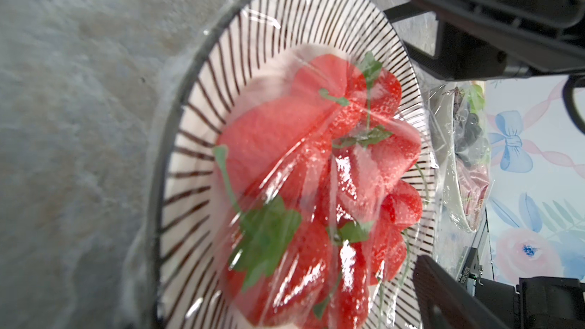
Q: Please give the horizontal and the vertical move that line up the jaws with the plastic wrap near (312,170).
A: 0.2 cm to the left; 3.1 cm up
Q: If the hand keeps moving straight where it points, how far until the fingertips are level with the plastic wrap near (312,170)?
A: 1.5 cm
